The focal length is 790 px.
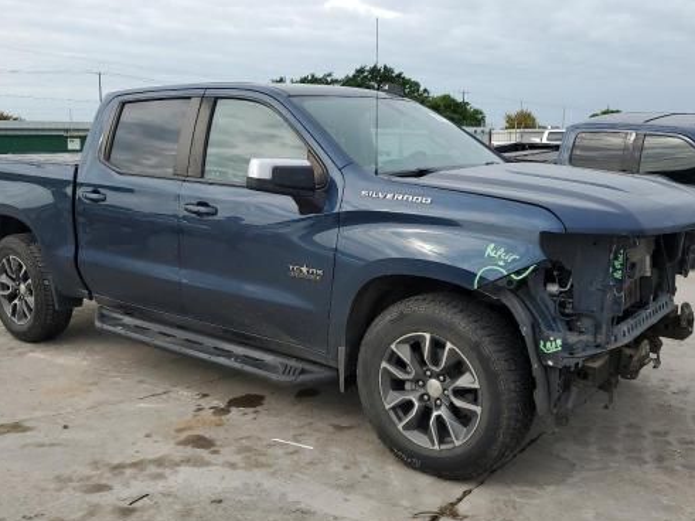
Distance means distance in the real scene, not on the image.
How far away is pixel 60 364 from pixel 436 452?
3034 millimetres

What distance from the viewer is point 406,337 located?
3.66 m

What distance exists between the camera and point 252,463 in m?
3.86

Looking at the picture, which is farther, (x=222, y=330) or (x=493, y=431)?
(x=222, y=330)

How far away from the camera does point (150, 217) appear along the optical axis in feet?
15.5

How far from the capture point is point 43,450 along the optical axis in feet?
13.1

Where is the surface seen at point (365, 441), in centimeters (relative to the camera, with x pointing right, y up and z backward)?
(10, -96, -416)

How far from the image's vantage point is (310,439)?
4171 millimetres

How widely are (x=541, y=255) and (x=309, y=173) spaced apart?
3.93 ft

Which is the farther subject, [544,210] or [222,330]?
[222,330]

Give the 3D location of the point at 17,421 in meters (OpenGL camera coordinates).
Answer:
(-1.86, -0.90, -4.39)

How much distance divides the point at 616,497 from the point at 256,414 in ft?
6.58

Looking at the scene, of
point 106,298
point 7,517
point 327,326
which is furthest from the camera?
point 106,298

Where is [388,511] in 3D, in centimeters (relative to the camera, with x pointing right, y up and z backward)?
(18, -109, -338)

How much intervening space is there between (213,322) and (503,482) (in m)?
1.89

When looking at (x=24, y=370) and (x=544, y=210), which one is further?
(x=24, y=370)

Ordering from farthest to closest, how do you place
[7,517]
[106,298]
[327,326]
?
[106,298], [327,326], [7,517]

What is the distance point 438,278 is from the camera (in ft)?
11.5

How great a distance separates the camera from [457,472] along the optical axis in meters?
3.61

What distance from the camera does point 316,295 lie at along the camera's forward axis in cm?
399

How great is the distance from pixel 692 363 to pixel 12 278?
16.3 ft

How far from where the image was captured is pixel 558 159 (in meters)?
9.87

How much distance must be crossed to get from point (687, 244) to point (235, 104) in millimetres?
2615
